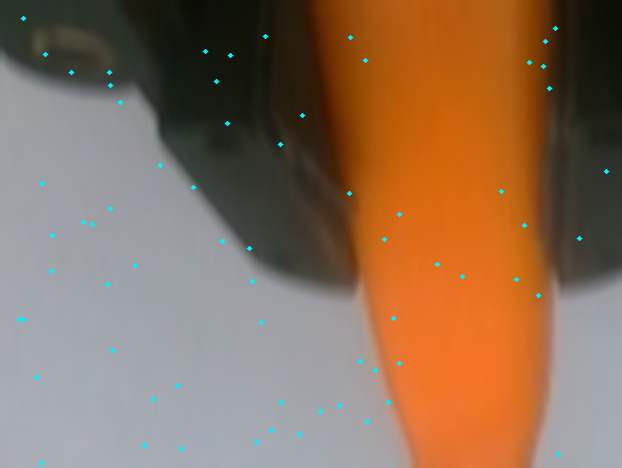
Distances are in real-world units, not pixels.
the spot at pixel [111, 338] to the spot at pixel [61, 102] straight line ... 72 mm
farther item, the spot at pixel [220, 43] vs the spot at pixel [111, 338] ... the spot at pixel [111, 338]
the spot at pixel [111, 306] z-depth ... 249 mm
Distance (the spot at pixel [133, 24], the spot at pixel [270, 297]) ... 168 mm
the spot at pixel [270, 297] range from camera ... 236 mm
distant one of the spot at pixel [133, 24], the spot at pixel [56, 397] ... the spot at pixel [56, 397]
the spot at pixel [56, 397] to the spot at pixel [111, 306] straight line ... 46 mm
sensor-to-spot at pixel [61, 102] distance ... 208 mm
